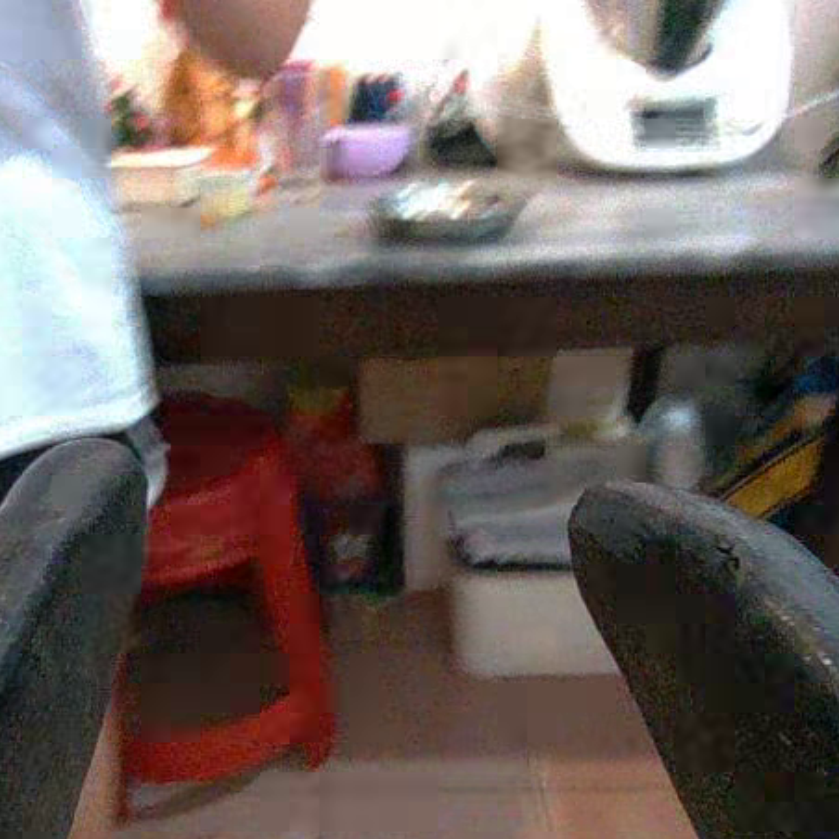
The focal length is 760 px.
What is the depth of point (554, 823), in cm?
97.2
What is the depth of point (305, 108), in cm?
116.6
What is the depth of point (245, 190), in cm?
87.8
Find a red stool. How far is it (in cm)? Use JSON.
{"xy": [227, 515], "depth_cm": 88.3}
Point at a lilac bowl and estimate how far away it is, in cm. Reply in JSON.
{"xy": [359, 149], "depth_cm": 107.6}
